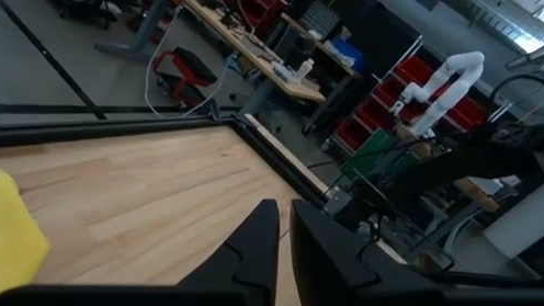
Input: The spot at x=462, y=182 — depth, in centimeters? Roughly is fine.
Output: 214
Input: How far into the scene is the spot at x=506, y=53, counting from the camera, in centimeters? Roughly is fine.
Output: 382
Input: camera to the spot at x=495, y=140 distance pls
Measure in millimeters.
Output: 511
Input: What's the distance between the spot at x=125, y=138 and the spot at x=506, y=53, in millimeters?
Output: 4333
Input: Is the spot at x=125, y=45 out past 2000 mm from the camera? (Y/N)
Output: Y
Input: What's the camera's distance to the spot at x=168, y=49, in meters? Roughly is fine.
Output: 3.27
